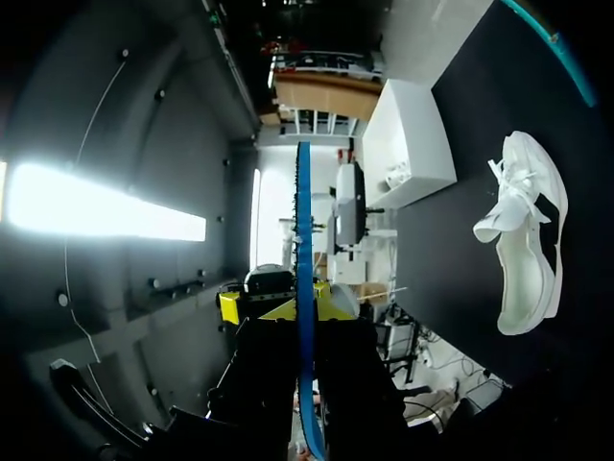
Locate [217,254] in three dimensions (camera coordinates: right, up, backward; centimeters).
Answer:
(-214.4, -67.1, -446.5)

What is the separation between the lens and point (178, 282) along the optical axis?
292.2 centimetres

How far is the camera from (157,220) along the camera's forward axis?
4.892 feet

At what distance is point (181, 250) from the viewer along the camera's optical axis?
3078 mm

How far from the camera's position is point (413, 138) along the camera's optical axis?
0.39m

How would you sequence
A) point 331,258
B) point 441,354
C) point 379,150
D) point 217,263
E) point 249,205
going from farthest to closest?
point 249,205
point 217,263
point 331,258
point 441,354
point 379,150

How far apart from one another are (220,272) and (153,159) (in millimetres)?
3130

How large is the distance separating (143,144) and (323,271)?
4123 millimetres

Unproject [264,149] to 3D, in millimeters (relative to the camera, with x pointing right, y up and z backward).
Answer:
(-1170, 2067, -5148)

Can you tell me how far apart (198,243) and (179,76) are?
3.21 m

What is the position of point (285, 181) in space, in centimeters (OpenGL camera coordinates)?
(-56.0, 113.3, -504.7)

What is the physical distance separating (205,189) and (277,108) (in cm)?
253.3

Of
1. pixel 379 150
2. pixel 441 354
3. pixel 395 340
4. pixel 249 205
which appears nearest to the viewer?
pixel 379 150

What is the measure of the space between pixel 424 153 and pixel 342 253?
3907mm

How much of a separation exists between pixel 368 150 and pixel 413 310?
2.035 feet

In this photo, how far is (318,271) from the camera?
4.33 meters

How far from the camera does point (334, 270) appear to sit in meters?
3.88

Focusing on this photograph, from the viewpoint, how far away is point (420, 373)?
1364 mm

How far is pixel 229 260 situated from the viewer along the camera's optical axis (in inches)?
189.40

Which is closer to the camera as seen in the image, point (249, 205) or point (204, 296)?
point (204, 296)

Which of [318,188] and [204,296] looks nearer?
[204,296]

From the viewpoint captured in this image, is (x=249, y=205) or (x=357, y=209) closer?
(x=357, y=209)

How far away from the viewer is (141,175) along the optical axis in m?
2.01
